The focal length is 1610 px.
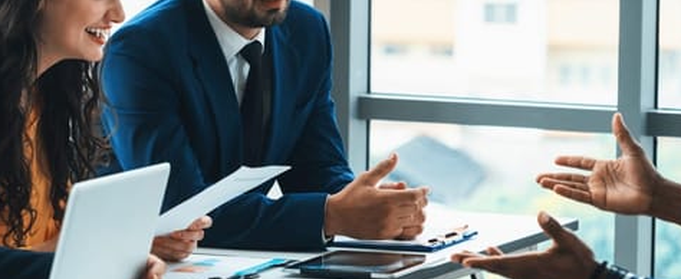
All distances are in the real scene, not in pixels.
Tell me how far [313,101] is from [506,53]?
168cm

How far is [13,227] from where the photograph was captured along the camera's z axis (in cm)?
303

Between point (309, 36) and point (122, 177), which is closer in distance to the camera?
point (122, 177)

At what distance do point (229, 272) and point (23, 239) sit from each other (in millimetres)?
426

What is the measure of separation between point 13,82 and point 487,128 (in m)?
2.55

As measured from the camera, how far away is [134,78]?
331 centimetres

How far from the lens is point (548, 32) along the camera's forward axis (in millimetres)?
5233

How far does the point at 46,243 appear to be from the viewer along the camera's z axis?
3080 millimetres

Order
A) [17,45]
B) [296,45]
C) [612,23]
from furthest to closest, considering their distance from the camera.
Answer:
1. [612,23]
2. [296,45]
3. [17,45]

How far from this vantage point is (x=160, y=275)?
2.62 m

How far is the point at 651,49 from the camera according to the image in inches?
197

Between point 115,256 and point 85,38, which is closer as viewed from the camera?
point 115,256

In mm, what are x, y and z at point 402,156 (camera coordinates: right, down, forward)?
(211, 56, 5478)

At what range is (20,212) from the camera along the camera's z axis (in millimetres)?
3020

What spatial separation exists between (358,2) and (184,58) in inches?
82.0

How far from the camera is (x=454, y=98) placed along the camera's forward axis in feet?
17.6

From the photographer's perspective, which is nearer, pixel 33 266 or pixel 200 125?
pixel 33 266

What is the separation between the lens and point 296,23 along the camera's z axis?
3.72 meters

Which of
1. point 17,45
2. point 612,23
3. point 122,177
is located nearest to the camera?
point 122,177

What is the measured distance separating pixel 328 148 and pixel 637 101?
5.06ft

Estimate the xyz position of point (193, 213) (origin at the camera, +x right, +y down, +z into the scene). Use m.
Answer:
(-0.26, 0.13, 2.89)

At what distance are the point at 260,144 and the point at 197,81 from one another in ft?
0.78

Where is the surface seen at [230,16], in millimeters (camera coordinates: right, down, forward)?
(-239, -267, 3488)
